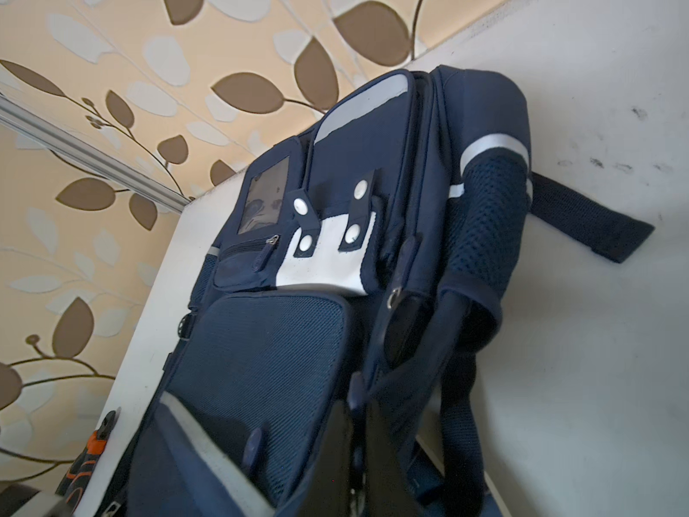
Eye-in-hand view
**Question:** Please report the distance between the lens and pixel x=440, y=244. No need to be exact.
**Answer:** From the lens, pixel x=440, y=244 is about 15 cm away.

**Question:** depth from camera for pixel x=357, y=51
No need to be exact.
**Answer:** Measured from the camera, pixel x=357, y=51 is 38 cm away.

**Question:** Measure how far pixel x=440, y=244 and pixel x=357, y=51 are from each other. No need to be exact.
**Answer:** Between pixel x=440, y=244 and pixel x=357, y=51, the distance is 35 cm.

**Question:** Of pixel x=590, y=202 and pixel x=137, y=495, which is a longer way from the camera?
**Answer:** Between pixel x=590, y=202 and pixel x=137, y=495, the object deeper in the scene is pixel x=137, y=495.

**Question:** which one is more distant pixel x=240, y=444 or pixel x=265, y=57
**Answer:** Of pixel x=240, y=444 and pixel x=265, y=57, the one farther from the camera is pixel x=265, y=57.

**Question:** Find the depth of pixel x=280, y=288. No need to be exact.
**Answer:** The estimated depth of pixel x=280, y=288 from the camera is 23 cm.

